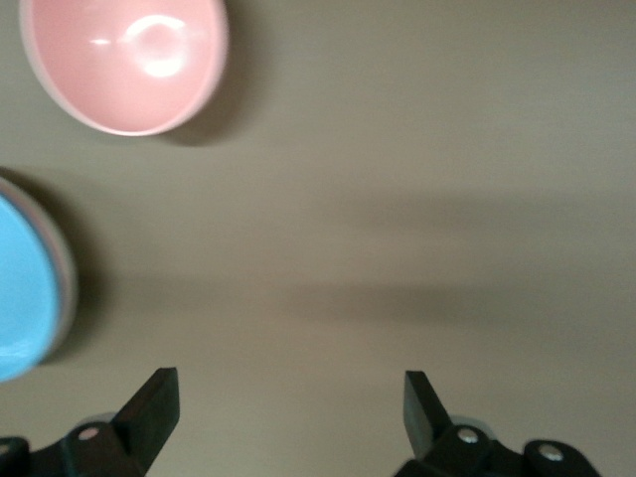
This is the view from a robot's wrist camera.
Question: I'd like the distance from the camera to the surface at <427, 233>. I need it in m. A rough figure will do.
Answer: 0.34 m.

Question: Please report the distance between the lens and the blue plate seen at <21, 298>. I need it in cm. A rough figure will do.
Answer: 34 cm.

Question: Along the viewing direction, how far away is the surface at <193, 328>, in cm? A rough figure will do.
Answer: 37 cm.

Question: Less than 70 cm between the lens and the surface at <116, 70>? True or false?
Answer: True.

